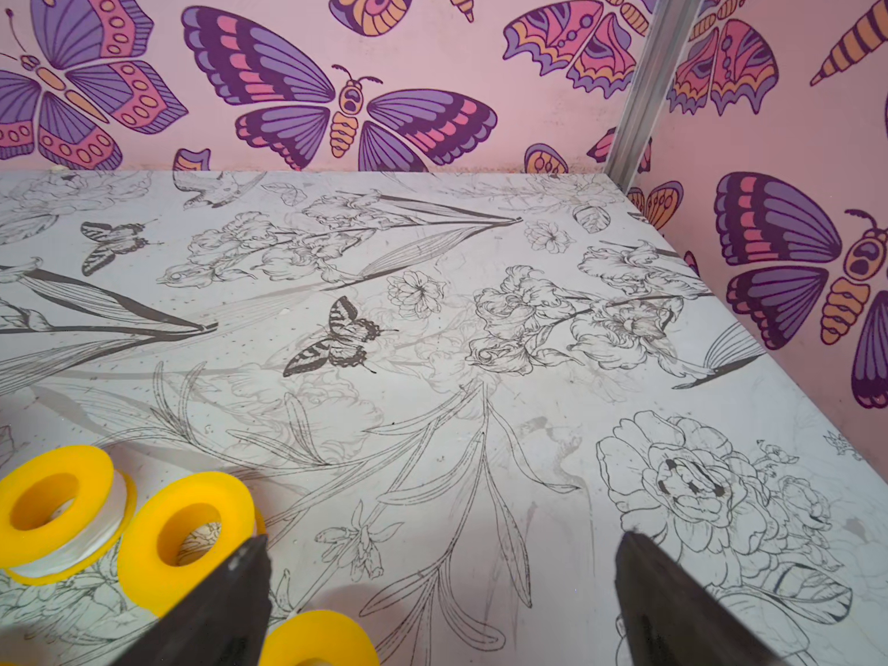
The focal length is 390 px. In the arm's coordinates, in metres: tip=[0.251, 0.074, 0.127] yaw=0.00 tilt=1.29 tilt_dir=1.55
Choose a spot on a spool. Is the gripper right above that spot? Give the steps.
Spool: at (40, 544)
Spot straight below the gripper: (432, 665)
Error right in the picture: about -0.182 m
Error up in the picture: about 0.034 m
Picture right, in the arm's axes = (cos(yaw), sin(yaw)) = (cos(0.00), sin(0.00)) = (1.000, 0.000)
Picture up, in the arm's axes = (-sin(yaw), cos(yaw)) = (0.000, 1.000)
Move = error right * picture right + error up * picture up = -0.182 * (1.000, 0.000) + 0.034 * (0.000, 1.000) = (-0.182, 0.034) m
Target = tip + move = (0.251, 0.074) + (-0.182, 0.034) = (0.069, 0.108) m
Distance to move = sqrt((-0.182)^2 + 0.034^2) = 0.185 m
Lined up (within 0.02 m)? 0.185 >= 0.02, so no
